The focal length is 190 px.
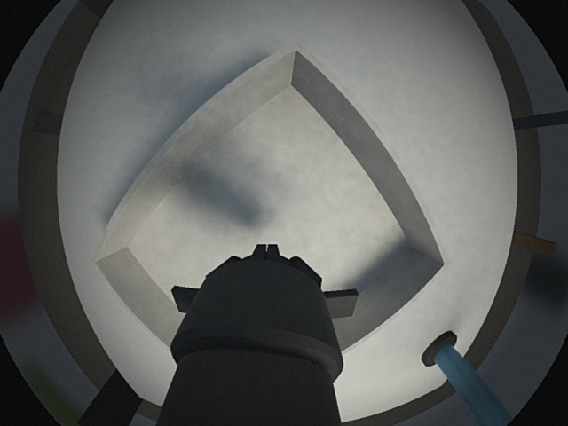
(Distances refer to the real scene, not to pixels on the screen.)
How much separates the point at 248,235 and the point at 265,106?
0.432ft

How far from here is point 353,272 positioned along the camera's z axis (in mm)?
198

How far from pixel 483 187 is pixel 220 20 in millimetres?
464

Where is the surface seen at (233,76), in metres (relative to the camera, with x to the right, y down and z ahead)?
(-0.054, -0.148, 0.167)

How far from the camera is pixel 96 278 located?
0.198m

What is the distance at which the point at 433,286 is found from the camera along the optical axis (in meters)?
0.210

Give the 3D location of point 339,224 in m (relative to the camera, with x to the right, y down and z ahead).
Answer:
(0.056, 0.012, 0.189)

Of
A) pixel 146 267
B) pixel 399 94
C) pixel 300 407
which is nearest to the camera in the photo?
pixel 300 407

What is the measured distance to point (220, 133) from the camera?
0.533 feet

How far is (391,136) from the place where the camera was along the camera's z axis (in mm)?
180

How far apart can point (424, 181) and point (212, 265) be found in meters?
0.266

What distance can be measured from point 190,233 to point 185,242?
0.51 inches

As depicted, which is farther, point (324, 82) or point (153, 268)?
point (153, 268)

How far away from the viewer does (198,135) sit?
0.441 feet

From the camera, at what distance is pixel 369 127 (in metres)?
0.119

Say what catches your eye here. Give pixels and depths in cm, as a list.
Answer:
- bin (275,188): 18.3 cm

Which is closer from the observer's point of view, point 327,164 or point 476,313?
point 327,164

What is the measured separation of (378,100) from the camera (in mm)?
173
